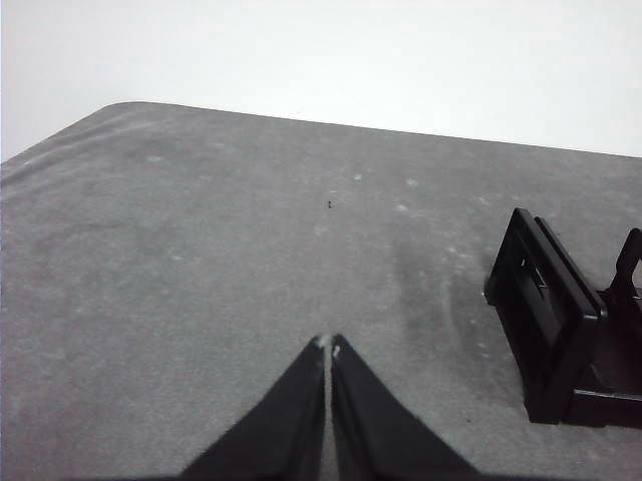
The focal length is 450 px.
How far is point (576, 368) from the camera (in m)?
0.24
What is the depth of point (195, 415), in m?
0.24
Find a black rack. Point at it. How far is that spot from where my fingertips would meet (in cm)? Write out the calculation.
Where the fingertips would meet: at (332, 350), depth ~ 12.3 cm
Black rack: at (574, 335), depth ~ 22.7 cm
Ahead = object depth - fingertip depth = 22.7 - 12.3 = 10.4 cm
Right of the fingertips ~ 12.1 cm
Down from the fingertips ~ 1.7 cm
Distance = sqrt(ahead**2 + right**2 + down**2) = sqrt(10.4**2 + 12.1**2 + 1.7**2) = 16.0 cm
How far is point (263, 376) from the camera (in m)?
0.27
